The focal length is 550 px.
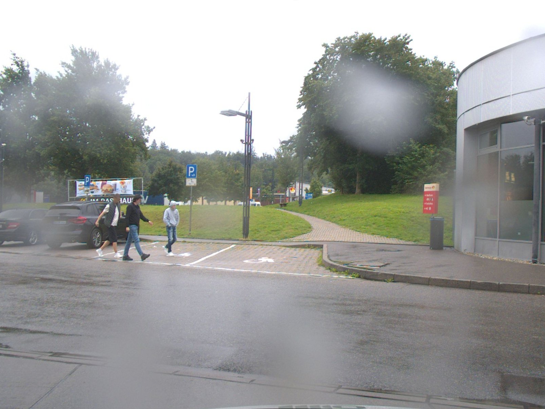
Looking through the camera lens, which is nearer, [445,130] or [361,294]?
[361,294]

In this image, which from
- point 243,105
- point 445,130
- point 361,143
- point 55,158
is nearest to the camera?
point 243,105

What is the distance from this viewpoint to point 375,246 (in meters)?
18.1

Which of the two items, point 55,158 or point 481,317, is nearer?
point 481,317

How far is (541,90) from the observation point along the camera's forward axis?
13.4m

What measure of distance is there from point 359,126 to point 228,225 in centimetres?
1799

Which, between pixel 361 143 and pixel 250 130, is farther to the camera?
pixel 361 143

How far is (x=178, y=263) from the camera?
15.3 m

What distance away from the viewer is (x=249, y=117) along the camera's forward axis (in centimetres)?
2326

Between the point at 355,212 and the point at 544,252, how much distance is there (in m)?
17.8

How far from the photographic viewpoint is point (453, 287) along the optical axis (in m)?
10.2

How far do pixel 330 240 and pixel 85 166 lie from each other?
43.3 metres

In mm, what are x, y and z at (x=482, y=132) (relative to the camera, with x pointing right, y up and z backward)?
(6381, 2072, -16466)

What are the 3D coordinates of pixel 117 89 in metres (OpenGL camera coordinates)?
(-14.73, 10.38, -52.78)

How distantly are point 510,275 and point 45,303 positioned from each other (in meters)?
8.49

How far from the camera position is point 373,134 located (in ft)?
147

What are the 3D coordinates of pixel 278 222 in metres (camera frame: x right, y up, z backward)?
(0.28, -0.80, -26.45)

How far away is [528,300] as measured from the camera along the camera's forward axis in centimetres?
899

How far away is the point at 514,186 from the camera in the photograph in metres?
20.8

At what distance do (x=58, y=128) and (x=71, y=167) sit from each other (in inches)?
461

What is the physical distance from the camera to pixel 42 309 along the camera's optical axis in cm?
808

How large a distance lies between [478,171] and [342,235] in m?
7.09

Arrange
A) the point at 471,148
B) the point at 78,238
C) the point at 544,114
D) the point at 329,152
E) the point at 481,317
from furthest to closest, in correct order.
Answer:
the point at 329,152 > the point at 78,238 > the point at 471,148 > the point at 544,114 > the point at 481,317
